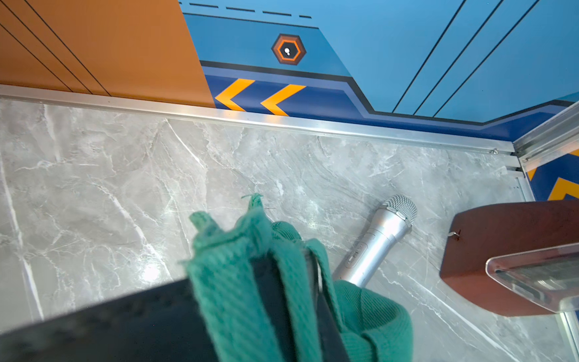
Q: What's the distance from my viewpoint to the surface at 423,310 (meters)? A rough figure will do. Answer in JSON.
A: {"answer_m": 0.29}
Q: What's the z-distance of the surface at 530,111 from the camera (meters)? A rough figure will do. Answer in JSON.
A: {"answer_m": 0.36}
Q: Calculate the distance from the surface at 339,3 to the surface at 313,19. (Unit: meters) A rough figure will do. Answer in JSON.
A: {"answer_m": 0.03}
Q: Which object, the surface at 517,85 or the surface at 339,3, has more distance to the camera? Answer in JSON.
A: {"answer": "surface at 517,85"}
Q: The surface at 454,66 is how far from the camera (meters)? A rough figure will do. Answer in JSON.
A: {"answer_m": 0.30}
